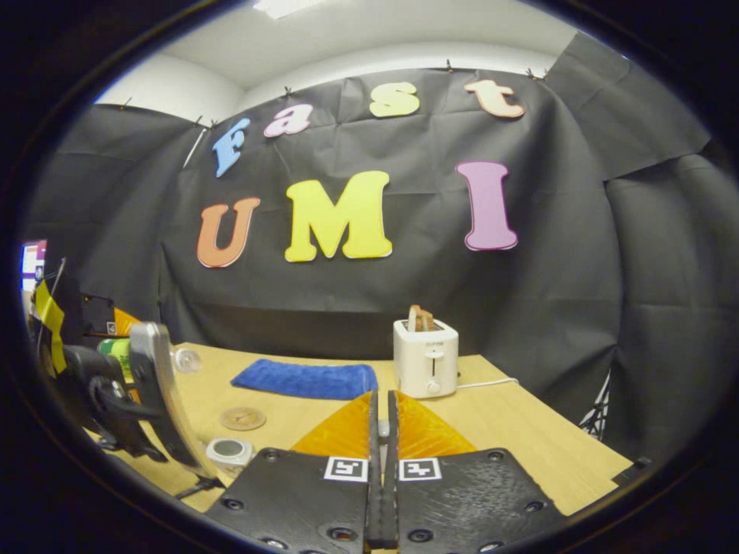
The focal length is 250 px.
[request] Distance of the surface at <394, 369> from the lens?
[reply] around 24.9 in
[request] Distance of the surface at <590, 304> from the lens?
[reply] around 20.3 in
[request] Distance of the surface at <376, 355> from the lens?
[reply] around 29.2 in
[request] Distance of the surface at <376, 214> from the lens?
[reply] around 28.7 in
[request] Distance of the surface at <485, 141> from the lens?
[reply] around 25.1 in
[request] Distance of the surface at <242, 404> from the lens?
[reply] around 16.7 in
